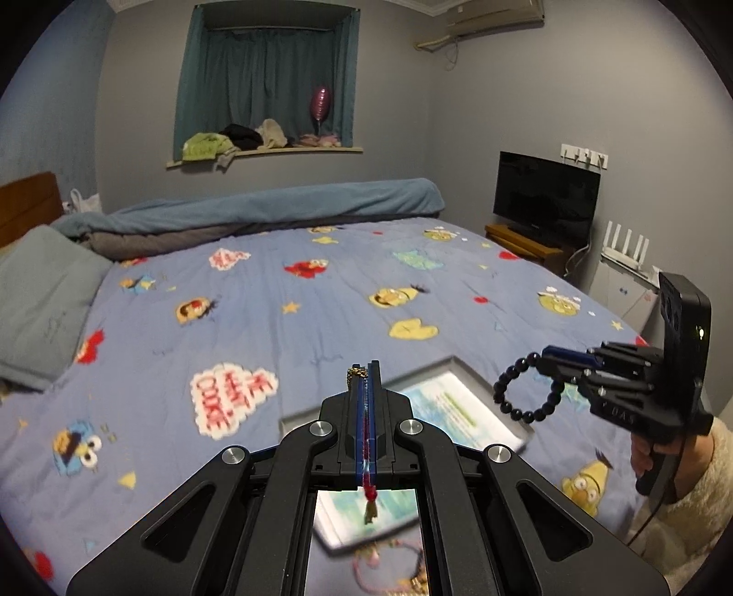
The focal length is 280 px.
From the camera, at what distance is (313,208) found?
114.0 centimetres

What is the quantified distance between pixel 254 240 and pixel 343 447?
1042 mm

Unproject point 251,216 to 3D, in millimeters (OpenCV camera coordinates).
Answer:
(-463, -348, 1031)

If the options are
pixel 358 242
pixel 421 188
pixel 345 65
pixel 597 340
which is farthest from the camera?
pixel 345 65

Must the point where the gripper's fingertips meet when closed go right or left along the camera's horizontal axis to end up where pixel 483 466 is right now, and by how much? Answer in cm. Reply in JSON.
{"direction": "right", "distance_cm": 3.3}

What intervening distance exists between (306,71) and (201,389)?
299.0 centimetres

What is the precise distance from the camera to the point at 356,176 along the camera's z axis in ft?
7.538

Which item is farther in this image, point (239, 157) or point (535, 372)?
point (239, 157)

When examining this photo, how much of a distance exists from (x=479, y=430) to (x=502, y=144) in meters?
2.021

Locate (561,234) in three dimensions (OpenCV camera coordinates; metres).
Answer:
(1.097, -0.385, 1.281)

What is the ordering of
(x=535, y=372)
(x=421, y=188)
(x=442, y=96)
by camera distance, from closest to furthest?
(x=535, y=372)
(x=421, y=188)
(x=442, y=96)

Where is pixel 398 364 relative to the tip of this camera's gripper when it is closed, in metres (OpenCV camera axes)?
(0.056, 0.072, 0.348)

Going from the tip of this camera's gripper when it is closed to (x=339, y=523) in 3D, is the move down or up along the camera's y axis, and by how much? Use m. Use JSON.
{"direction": "down", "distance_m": 0.212}

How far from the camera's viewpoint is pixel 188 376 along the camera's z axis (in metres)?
0.415

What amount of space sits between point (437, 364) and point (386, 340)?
0.417 ft

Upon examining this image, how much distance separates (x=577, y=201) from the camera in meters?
1.123

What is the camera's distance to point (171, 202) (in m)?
1.070

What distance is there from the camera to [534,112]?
4.315ft

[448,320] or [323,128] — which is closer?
[448,320]

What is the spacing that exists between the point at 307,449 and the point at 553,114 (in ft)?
6.778

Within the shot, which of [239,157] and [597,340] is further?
[239,157]

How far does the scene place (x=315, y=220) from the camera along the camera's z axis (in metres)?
1.145

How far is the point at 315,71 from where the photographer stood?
6.862 ft

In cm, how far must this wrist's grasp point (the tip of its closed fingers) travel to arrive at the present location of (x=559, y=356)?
17.8

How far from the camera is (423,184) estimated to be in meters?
1.295

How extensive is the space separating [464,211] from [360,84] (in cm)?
141.5

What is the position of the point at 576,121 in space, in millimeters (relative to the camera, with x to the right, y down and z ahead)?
(1264, -1092, 1075)
